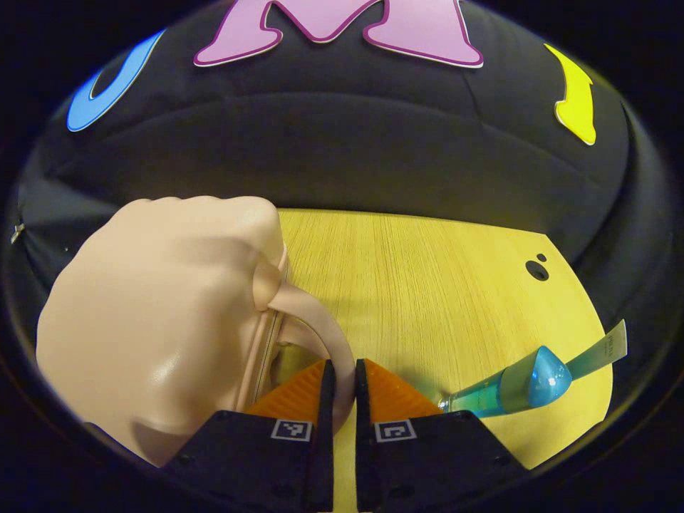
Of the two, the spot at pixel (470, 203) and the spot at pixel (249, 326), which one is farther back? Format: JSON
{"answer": "spot at pixel (470, 203)"}

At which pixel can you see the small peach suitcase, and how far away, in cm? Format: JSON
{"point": [161, 313], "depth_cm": 9.2}

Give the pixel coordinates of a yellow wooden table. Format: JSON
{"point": [432, 285]}

